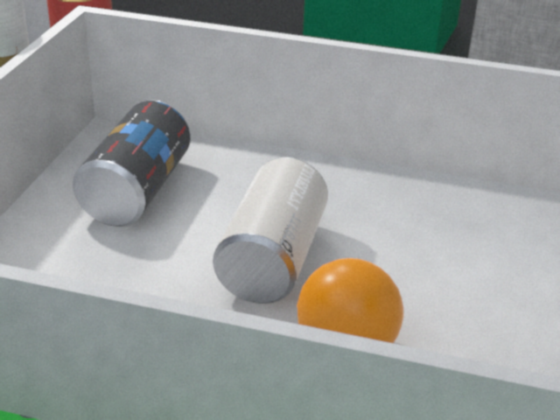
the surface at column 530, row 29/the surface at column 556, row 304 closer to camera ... surface at column 556, row 304
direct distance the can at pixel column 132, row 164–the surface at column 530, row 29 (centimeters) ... 239.0
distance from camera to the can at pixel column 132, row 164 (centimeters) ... 71.4
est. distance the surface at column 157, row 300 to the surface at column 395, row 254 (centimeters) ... 29.0
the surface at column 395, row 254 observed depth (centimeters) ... 72.2
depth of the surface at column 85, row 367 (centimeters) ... 52.5
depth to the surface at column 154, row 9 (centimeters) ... 341.0
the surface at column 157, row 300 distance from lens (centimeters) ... 48.6
